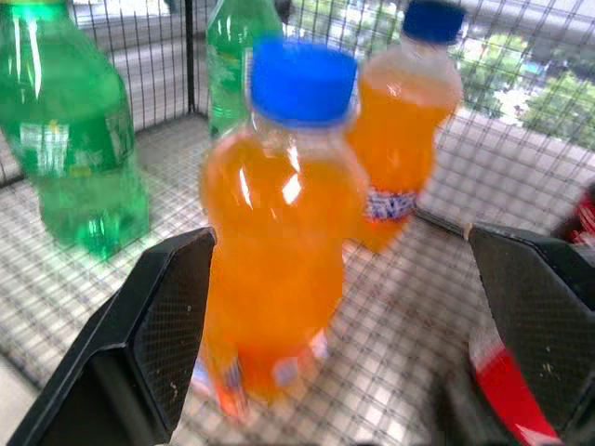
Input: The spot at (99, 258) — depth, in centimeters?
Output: 23.6
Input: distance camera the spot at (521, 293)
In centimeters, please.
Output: 7.9
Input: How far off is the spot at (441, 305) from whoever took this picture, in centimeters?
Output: 24.3
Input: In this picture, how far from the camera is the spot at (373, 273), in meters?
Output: 0.257
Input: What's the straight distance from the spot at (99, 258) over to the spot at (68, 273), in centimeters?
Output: 1.9
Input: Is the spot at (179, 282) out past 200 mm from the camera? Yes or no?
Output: no
